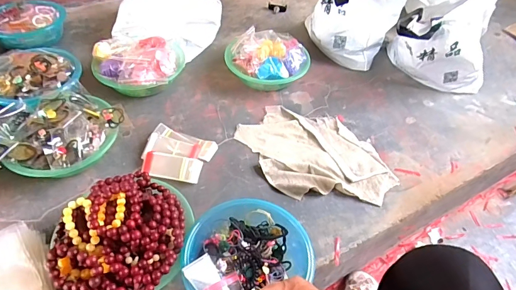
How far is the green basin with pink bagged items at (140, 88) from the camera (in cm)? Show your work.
Edges: (92, 74), (185, 60)
Real size ≈ 25.4 cm
Size in the image = √((185 - 92)² + (74 - 60)²) = 94 px
Focal length ≈ 360 px
Distance from the camera = focal length × real size / size in the image = 360 × 25.4 / 94 = 97.3 cm
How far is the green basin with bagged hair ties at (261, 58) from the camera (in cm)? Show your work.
Edges: (224, 58), (310, 58)
Real size ≈ 25.1 cm
Size in the image = 310 - 224 = 86 px
Distance from the camera = focal length × real size / size in the image = 360 × 25.1 / 86 = 105.1 cm
